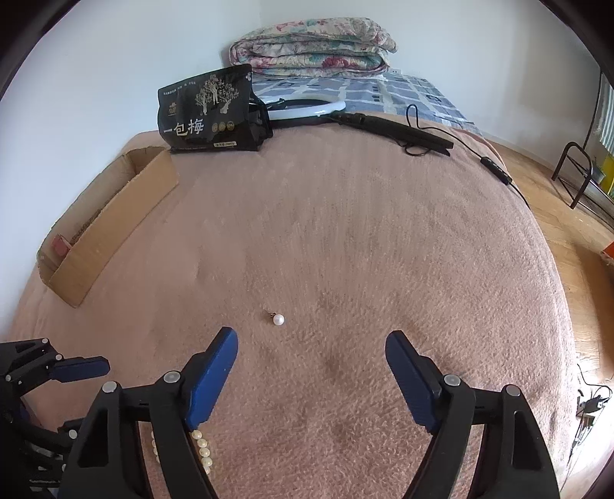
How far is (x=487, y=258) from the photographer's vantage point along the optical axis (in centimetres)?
19.6

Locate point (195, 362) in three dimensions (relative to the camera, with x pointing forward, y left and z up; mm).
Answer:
(81, 46, -38)

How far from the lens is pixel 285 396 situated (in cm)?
14.6

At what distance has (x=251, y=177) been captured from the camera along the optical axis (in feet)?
0.97

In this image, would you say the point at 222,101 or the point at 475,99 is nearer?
the point at 222,101

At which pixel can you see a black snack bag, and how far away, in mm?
(209, 111), 317 mm

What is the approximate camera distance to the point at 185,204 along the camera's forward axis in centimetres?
27.7

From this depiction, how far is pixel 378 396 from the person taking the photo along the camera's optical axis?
0.462 ft

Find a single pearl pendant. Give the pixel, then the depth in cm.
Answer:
(277, 319), 17.5 cm

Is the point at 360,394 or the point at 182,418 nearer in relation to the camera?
the point at 182,418

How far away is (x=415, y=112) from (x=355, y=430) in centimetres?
67.1

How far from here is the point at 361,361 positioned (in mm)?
156

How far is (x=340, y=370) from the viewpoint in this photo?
0.15 metres

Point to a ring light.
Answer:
(307,106)

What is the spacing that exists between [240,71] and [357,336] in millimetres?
389

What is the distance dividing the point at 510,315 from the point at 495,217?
14.0 centimetres

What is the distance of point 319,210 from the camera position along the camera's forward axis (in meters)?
0.25

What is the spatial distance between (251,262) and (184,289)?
0.07m

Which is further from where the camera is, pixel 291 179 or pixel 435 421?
pixel 291 179

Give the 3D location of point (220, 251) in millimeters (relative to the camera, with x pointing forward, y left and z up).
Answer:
(223, 87, 15)
